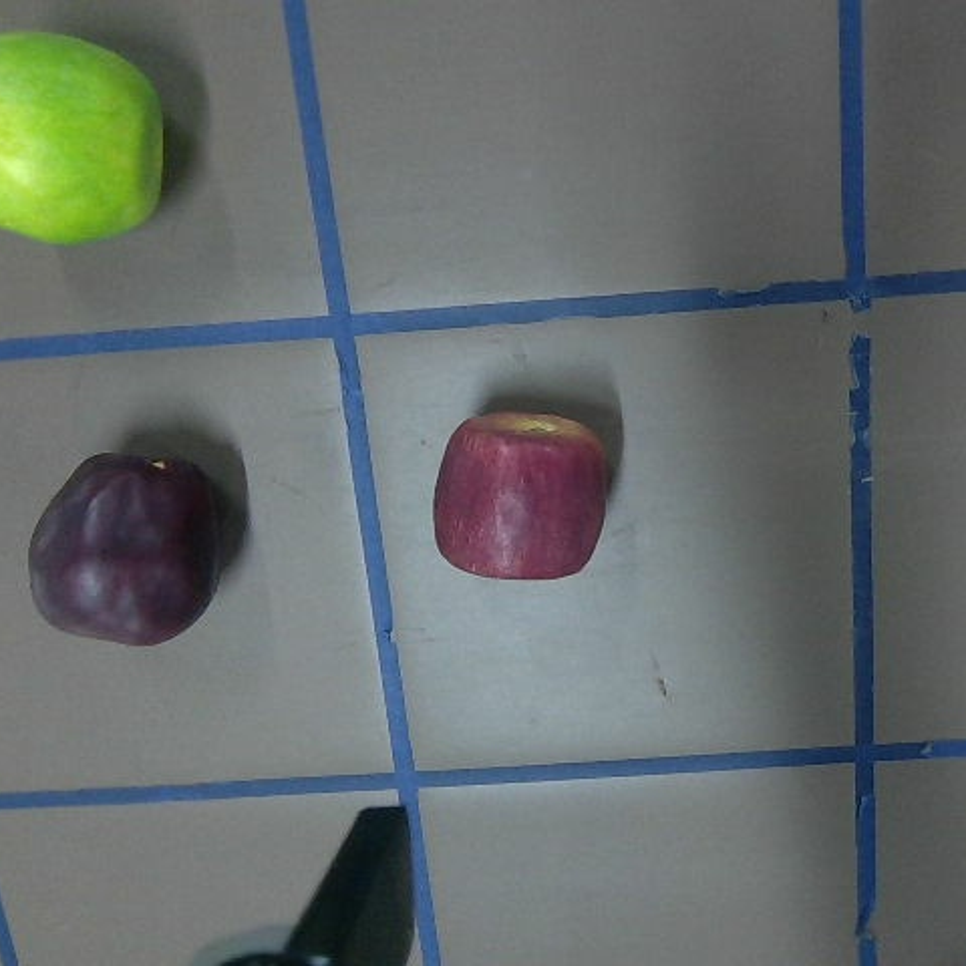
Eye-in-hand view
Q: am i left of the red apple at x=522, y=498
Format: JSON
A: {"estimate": false}
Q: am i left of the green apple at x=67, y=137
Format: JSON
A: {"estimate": false}
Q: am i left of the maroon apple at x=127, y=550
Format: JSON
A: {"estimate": false}
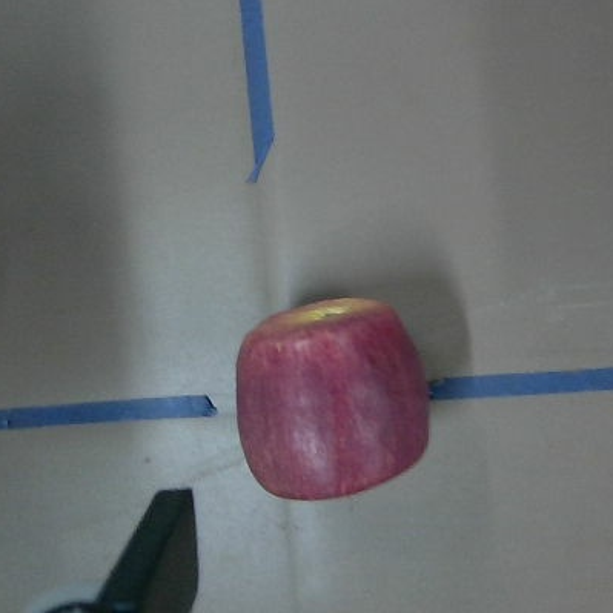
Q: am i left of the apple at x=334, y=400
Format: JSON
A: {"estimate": false}
